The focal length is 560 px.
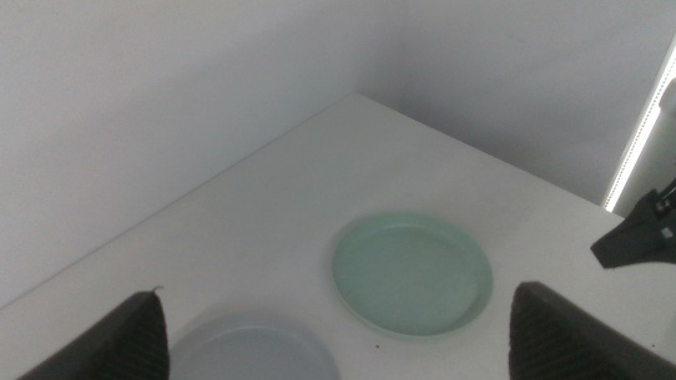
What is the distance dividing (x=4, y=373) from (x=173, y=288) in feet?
0.61

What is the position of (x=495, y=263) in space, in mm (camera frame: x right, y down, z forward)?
(190, 89, 685)

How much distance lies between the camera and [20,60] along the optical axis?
513 mm

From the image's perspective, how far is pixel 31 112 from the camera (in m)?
0.55

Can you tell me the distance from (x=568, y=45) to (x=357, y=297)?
0.49m

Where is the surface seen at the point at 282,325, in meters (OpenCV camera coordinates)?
(-0.060, 0.147, 0.609)

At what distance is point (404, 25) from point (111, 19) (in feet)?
1.86

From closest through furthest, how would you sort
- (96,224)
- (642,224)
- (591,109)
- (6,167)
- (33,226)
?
(642,224), (6,167), (33,226), (96,224), (591,109)

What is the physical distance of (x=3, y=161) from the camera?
0.55m

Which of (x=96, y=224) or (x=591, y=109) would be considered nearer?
(x=96, y=224)

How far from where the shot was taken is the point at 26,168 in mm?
572

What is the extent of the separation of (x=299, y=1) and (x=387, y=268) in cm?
37.7

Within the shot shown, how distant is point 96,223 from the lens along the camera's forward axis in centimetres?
68.0

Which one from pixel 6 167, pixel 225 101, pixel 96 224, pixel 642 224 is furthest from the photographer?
pixel 225 101

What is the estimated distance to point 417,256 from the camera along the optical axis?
2.276 ft

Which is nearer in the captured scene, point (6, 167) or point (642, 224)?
point (642, 224)

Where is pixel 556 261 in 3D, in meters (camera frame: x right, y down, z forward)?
(0.263, 0.086, 0.688)

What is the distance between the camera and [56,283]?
26.11 inches

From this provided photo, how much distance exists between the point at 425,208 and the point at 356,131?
0.20 meters

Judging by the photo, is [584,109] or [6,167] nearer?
[6,167]

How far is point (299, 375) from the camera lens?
567 millimetres

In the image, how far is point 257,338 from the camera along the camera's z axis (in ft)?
1.97

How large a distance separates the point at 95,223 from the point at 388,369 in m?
0.39
